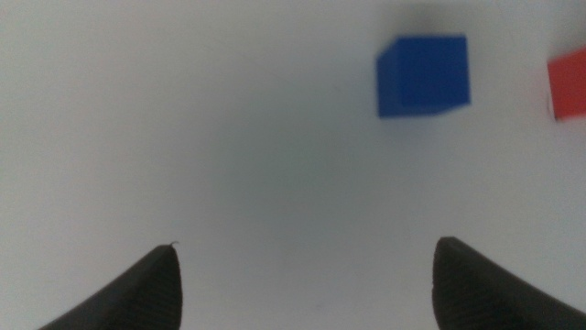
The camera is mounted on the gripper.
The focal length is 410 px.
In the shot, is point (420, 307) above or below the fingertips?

below

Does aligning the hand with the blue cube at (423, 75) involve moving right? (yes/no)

yes

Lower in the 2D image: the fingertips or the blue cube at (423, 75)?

the fingertips

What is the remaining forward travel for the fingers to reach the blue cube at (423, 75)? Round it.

7 inches

